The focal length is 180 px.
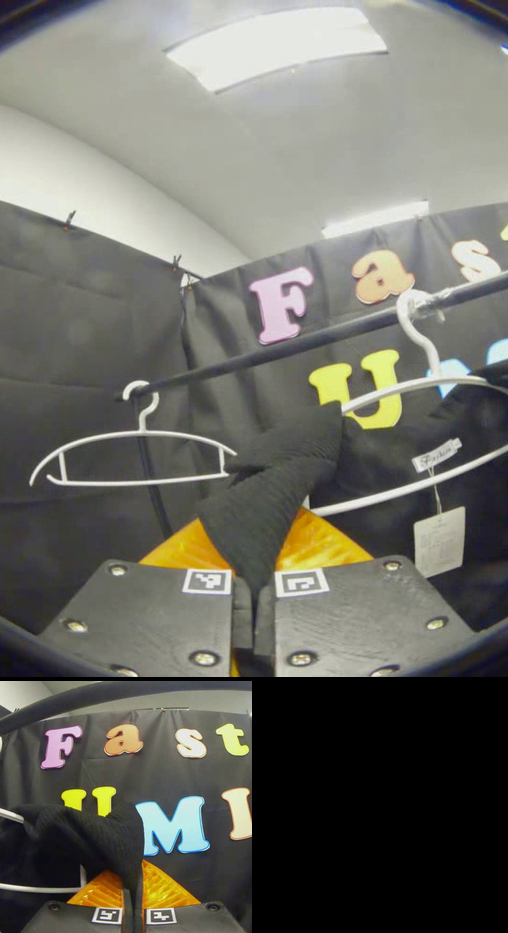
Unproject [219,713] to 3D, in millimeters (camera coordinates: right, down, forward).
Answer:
(659, -726, 918)

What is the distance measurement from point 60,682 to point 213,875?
3008 millimetres

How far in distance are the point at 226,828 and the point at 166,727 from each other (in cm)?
75.7

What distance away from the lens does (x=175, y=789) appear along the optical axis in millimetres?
816

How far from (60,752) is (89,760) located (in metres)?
0.224

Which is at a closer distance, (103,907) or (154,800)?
(103,907)

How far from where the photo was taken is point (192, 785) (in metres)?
0.806

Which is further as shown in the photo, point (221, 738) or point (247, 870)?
point (221, 738)

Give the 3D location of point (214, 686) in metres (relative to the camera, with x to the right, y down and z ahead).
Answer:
(0.051, -0.077, 0.066)

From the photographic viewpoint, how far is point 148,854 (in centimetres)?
73.4

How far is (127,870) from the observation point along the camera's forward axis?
0.112 metres

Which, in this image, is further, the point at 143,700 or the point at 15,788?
the point at 143,700

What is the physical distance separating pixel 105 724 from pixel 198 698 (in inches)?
81.15

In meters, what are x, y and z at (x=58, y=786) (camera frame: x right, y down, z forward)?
(-0.388, -0.122, 0.935)

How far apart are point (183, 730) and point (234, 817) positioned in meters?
0.657

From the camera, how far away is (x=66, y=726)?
1.060 m

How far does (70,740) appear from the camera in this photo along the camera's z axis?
1014mm

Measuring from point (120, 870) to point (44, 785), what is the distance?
3.241 ft

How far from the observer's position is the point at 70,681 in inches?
70.47

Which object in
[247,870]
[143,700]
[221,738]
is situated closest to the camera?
[247,870]

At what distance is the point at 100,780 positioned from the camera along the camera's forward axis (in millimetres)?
909

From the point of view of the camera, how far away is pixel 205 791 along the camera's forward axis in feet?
2.571

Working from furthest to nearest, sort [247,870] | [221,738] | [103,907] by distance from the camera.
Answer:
[221,738] > [247,870] > [103,907]
